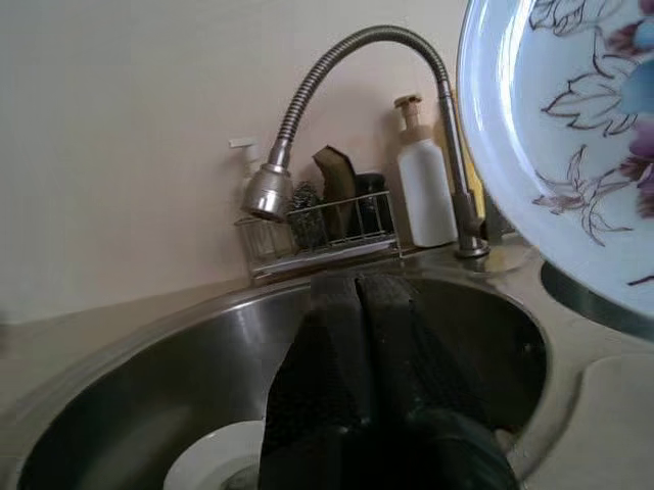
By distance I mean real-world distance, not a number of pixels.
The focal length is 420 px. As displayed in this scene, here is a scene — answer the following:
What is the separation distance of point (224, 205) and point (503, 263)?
14.58 inches

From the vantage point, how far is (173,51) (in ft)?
1.823

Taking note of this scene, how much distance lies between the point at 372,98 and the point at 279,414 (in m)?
0.534

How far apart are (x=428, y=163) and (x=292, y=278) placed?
21.9cm

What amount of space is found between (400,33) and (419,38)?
2.3cm

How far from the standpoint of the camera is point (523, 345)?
0.302 meters

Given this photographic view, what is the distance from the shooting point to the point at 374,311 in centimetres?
7.7

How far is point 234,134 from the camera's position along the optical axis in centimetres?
56.5

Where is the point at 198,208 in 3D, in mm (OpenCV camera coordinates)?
(-184, -48, 586)

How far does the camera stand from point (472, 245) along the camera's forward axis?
46.2 cm

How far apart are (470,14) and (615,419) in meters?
0.186

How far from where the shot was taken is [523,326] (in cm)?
30.5

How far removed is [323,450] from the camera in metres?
0.061

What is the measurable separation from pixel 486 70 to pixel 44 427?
0.363 m

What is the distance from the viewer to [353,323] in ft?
0.241

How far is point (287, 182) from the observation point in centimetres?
34.8

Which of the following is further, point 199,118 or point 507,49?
point 199,118

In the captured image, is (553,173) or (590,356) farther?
(590,356)

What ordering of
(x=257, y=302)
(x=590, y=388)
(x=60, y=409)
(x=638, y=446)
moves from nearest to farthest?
(x=638, y=446) < (x=590, y=388) < (x=60, y=409) < (x=257, y=302)

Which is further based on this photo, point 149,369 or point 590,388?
point 149,369

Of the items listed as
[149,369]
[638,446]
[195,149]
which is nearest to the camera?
[638,446]

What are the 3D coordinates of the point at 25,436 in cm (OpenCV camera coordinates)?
(-20.9, 13.4, 28.5)

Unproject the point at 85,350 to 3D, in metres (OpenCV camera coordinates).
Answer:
(-0.256, 0.114, 0.433)
